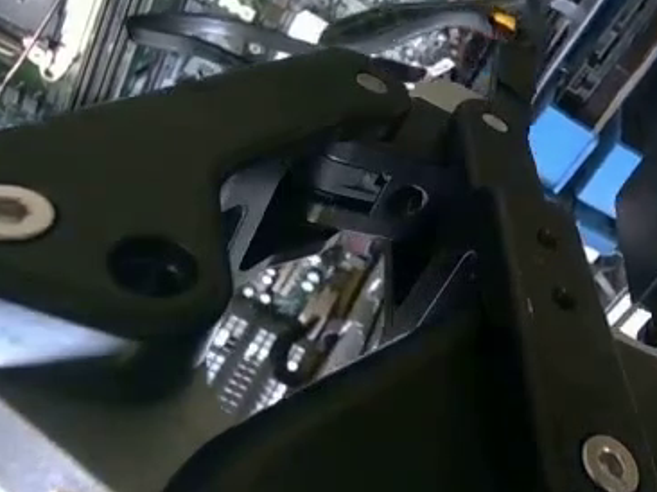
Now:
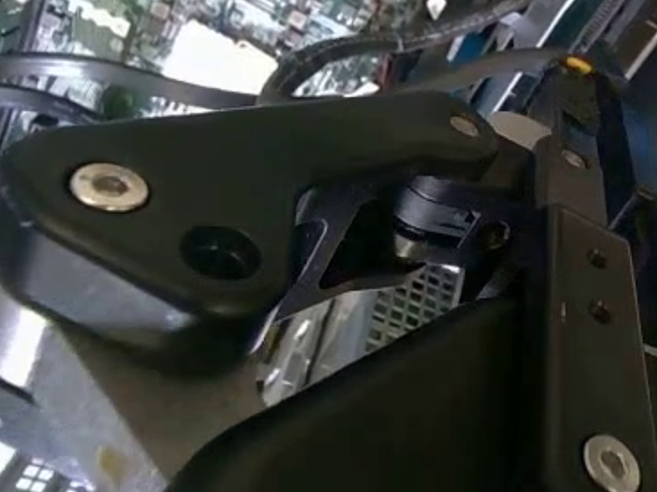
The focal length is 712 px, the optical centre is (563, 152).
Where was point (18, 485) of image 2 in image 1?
hidden
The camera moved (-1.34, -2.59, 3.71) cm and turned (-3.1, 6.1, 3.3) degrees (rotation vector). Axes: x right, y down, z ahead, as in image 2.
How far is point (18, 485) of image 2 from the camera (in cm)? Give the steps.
Same point in image 1: hidden, so can't triangulate
Depth by eye ≈ 33.3 cm
